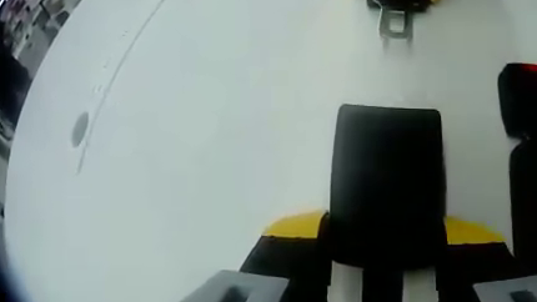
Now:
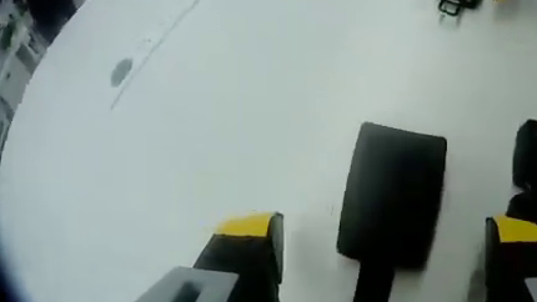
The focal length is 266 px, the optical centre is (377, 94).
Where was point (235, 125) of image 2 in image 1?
[201, 151]
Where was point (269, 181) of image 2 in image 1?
[251, 201]
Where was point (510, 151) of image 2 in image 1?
[496, 104]
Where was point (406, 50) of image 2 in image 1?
[360, 26]
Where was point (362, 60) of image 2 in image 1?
[317, 47]
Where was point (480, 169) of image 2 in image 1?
[470, 129]
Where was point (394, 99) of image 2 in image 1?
[359, 79]
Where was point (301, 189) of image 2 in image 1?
[287, 200]
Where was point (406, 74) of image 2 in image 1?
[366, 50]
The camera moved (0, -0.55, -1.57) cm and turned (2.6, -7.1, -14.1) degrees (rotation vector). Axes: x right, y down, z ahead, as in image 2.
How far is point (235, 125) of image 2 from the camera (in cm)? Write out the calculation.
Match in image 1: (201, 151)
Lens distortion: too large to triangulate
Depth: about 16.9 cm
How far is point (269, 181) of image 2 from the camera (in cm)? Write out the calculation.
Match in image 1: (251, 201)
Lens distortion: too large to triangulate
Depth: about 14.9 cm
